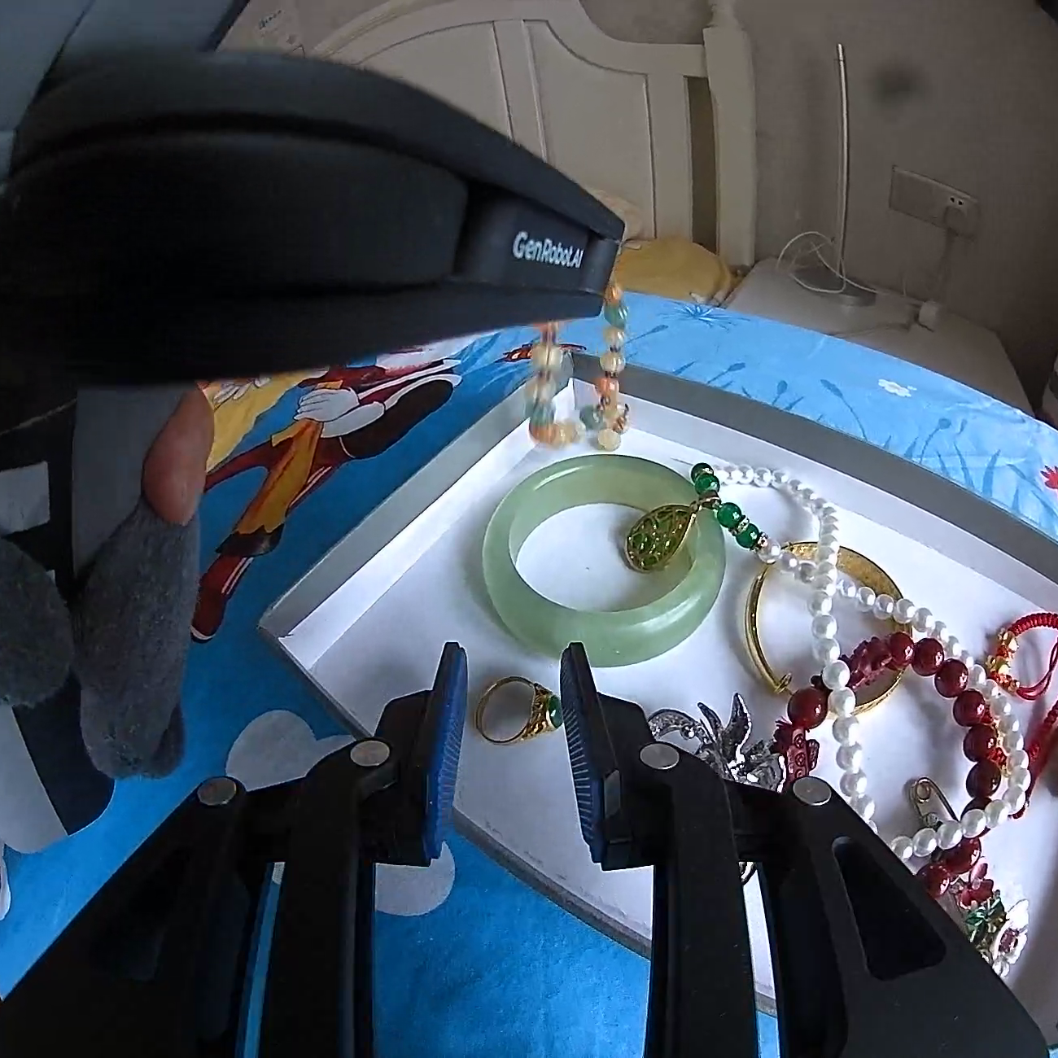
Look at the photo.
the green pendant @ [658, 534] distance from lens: 158 mm
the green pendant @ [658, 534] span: 26 mm
